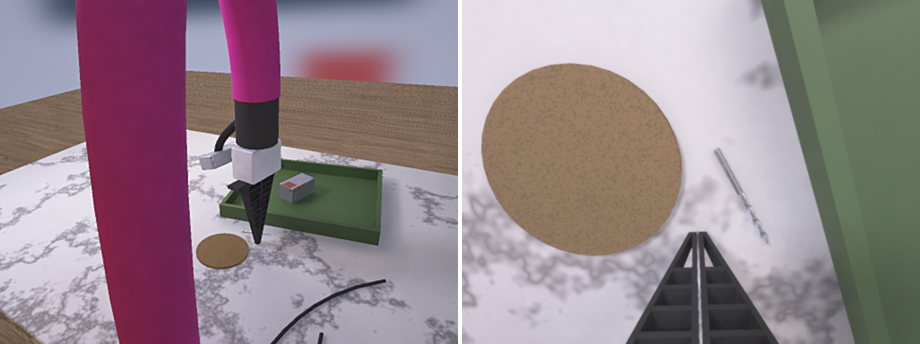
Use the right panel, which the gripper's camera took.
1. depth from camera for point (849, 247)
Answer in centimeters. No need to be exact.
That's 11 cm.
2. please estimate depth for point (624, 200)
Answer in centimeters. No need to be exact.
13 cm from the camera.
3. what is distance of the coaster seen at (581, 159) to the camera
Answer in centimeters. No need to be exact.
Its depth is about 13 cm.
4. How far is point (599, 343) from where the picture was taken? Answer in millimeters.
About 169 mm.
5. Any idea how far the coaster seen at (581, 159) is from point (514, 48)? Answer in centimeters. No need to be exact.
I'd say 5 cm.
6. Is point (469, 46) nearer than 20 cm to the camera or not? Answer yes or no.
yes
